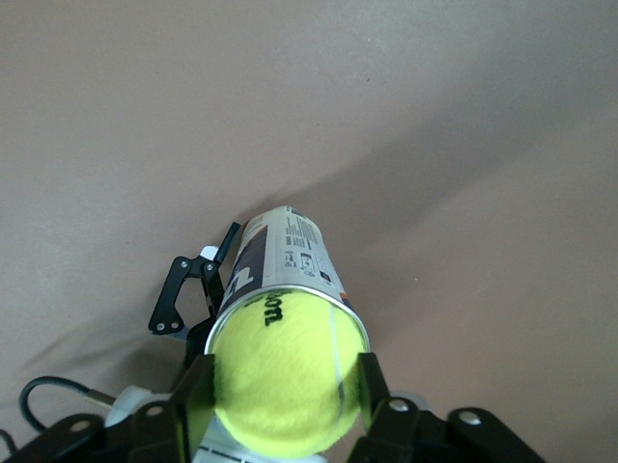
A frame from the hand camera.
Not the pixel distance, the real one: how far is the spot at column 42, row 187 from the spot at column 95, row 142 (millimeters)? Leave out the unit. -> 65
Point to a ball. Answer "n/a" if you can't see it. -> column 285, row 370
